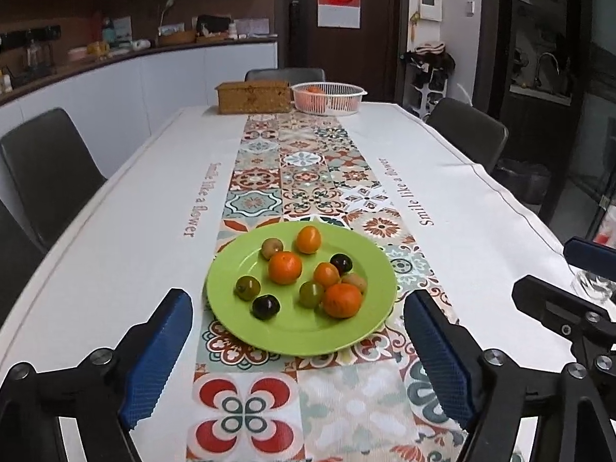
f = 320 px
what is distance between the green plate seen at <297, 331> and the white basket seen at <337, 98>
(Unit: cm) Roughly 86 cm in a straight line.
What width must the gripper clear to close on the orange seen at <285, 266> in cm? Best guess: 4 cm.
Which is nearer in depth, the green plate or the wicker box? Should be the green plate.
